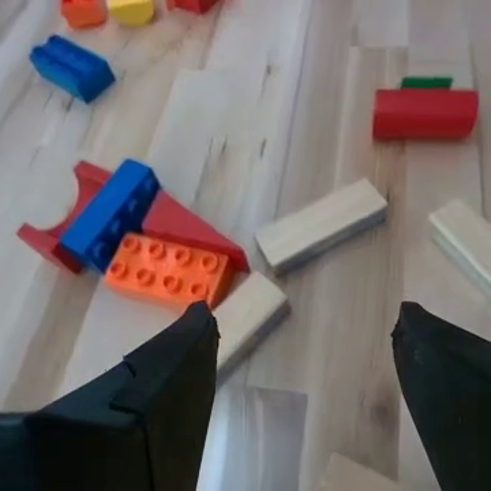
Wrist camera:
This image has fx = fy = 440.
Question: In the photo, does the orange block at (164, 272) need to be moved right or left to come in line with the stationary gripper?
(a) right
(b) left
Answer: (a)

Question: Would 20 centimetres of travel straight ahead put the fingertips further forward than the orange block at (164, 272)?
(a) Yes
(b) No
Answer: (a)

